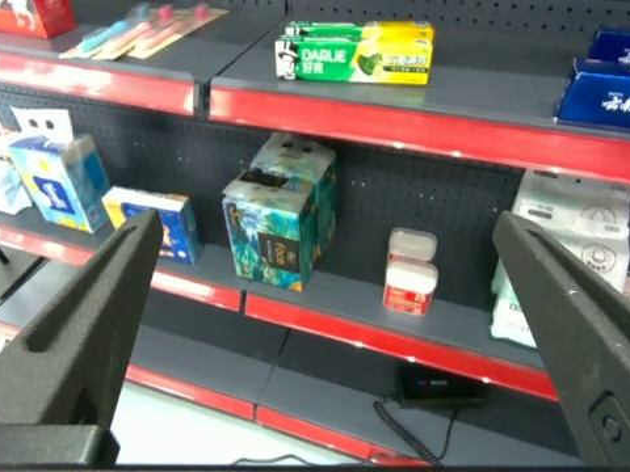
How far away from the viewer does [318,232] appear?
0.787m

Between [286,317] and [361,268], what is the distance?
6.85 inches

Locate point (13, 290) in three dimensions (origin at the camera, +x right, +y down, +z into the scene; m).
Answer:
(-0.877, 0.159, 1.215)

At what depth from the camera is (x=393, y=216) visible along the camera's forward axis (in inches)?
34.70

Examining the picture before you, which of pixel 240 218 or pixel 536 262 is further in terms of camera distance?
pixel 240 218

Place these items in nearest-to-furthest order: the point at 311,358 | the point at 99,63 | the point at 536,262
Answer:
1. the point at 536,262
2. the point at 99,63
3. the point at 311,358

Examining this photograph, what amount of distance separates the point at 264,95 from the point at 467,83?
24.2cm

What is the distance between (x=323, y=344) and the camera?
1076 millimetres

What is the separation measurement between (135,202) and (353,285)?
41.1 centimetres

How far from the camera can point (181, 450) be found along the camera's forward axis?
3.213ft

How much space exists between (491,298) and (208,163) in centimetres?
63.1

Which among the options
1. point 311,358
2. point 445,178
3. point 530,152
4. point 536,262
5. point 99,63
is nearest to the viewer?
point 536,262

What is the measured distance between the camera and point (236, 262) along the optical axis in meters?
0.763

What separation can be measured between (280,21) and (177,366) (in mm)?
770

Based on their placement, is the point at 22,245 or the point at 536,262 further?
the point at 22,245

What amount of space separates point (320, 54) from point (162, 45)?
9.67 inches

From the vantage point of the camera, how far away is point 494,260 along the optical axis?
2.720 feet

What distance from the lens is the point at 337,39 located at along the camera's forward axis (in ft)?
1.656

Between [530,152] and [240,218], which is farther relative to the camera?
[240,218]

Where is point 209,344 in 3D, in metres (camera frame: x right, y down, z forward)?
(-0.261, 0.268, 1.053)

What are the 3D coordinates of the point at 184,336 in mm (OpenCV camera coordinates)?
(-326, 252, 1063)

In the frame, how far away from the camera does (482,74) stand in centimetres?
54.4

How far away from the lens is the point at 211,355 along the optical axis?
1029 millimetres
